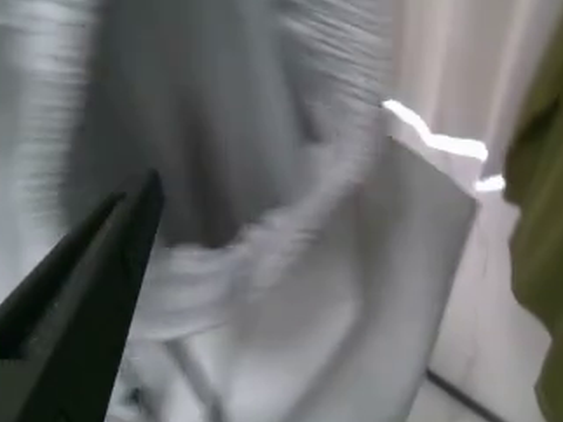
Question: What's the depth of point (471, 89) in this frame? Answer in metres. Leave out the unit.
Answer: 1.246

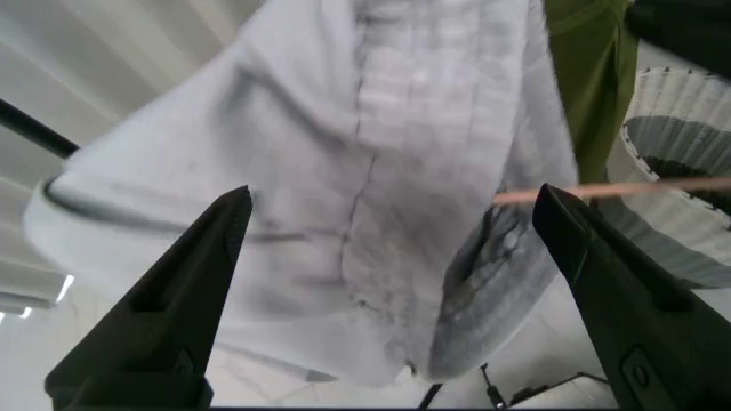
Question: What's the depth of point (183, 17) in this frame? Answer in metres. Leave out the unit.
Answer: 0.878

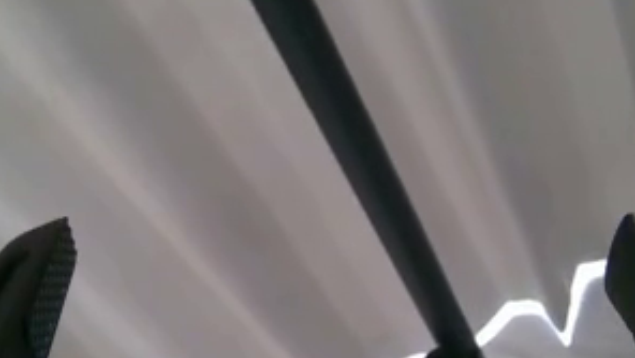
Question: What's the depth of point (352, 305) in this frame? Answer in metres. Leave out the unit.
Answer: 1.159

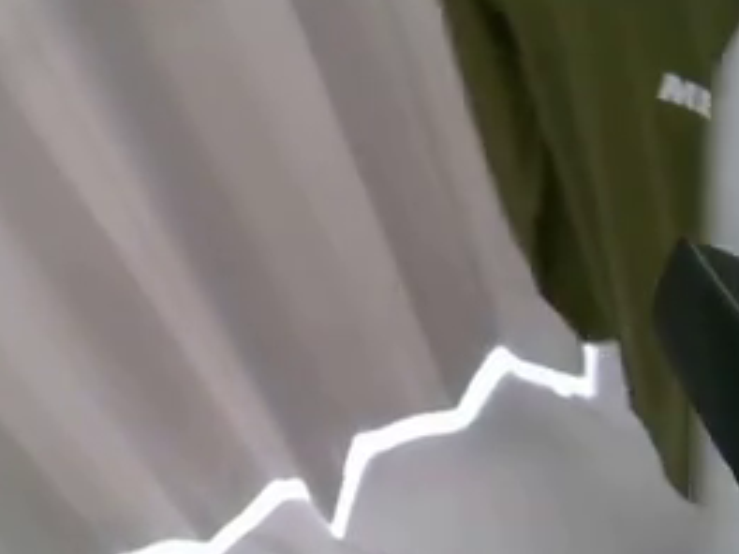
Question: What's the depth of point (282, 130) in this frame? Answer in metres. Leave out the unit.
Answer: 0.993

